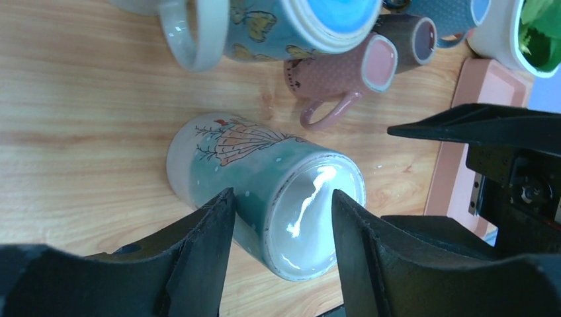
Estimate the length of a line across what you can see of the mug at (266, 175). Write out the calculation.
Real size: about 6.7 cm
Edge pixels: (235, 239), (287, 134)
Apparent size = sqrt((287 - 235)^2 + (239 - 134)^2) = 117 px
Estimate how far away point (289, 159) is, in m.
0.143
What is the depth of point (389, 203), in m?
0.443
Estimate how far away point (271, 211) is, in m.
0.134
